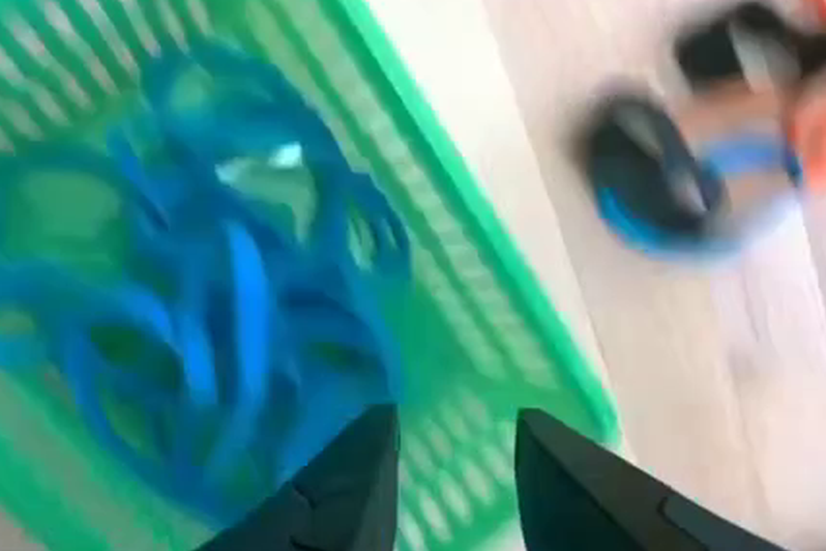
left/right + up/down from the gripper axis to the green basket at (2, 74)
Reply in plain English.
To center the green basket at (2, 74) on the tool axis, the gripper moves 4.2 inches to the left and 2.3 inches up.
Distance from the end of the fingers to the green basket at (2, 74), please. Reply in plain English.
Measured from the fingertips, the green basket is 5.5 inches away.
